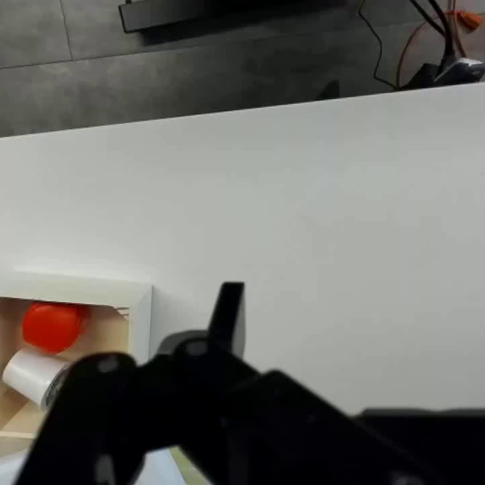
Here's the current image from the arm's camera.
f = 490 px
> Please report the distance between the lens and the white counter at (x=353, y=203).
0.461 meters
> Is the orange ball small enough across to fit a 0.07 meters opening?
yes
> Can you tell how far the white cylinder is from the camera?
0.443 meters
> How far back from the lens is the wooden box?
0.436 meters
> What distance separates the wooden box at (x=141, y=324) from the white cylinder at (x=31, y=376)?
0.111 meters
> What's the depth of the orange ball in this frame?
0.430 meters
